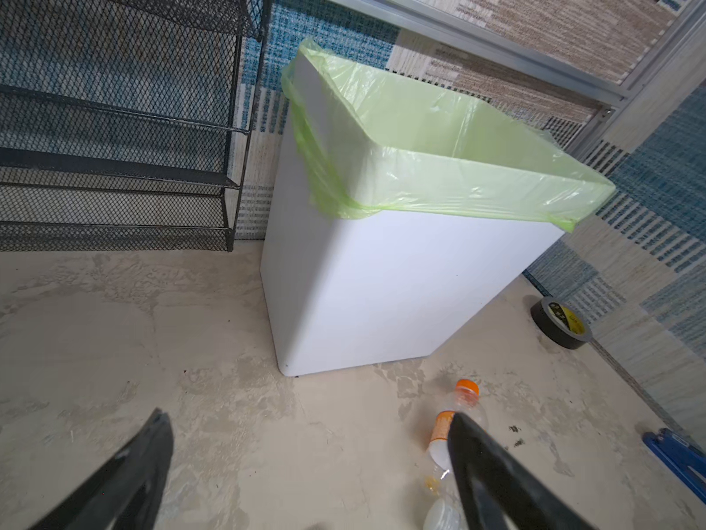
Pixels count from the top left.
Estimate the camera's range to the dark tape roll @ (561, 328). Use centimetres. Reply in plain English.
I'd say 67.4 cm.
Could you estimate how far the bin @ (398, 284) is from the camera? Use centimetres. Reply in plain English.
Around 31.2 cm.
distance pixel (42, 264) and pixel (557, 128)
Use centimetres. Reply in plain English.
It comes to 99.5 cm.
